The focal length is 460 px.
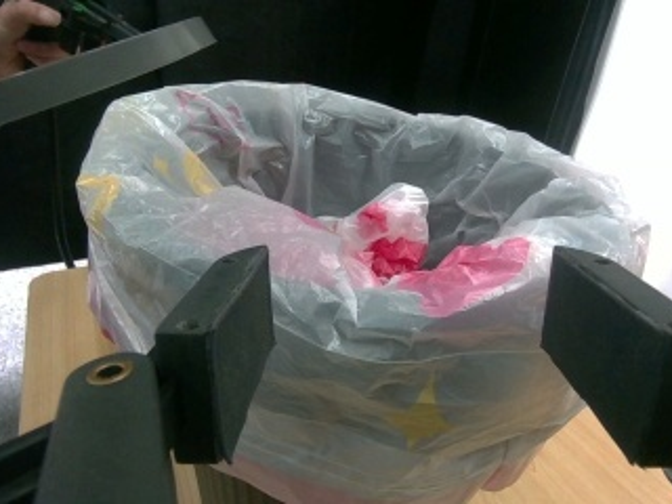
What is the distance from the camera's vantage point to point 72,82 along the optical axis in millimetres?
316

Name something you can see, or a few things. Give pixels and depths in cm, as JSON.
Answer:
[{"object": "bag", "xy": [366, 316], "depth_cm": 13.3}]

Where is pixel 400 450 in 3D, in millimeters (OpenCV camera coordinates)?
(22, 68, 155)

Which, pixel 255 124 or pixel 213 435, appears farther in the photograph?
pixel 255 124

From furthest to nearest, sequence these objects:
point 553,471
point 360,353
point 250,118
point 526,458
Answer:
point 553,471
point 250,118
point 526,458
point 360,353

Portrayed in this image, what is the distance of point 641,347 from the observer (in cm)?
7.0

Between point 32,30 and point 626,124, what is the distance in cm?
172.9

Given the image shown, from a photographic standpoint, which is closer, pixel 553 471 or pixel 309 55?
pixel 553 471

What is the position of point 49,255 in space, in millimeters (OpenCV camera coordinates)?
(-808, 9, 1347)

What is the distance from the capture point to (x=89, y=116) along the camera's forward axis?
120.3cm

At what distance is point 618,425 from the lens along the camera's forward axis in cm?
7.6

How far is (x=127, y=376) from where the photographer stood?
0.065 meters

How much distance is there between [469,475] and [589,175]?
0.171 metres

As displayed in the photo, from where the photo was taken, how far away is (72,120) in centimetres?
119.4

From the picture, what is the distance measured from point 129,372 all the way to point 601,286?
80 millimetres

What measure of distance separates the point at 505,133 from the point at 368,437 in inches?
9.35

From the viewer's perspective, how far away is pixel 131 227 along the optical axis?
16.5 cm

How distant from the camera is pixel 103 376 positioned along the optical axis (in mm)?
67
